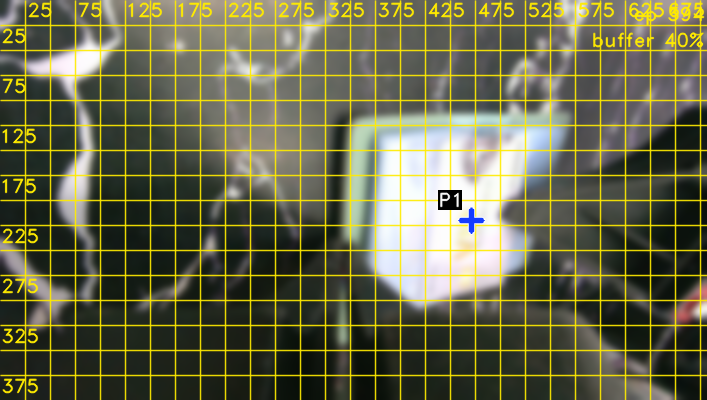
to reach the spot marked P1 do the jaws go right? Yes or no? Yes.
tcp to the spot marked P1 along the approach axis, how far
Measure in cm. 2.6
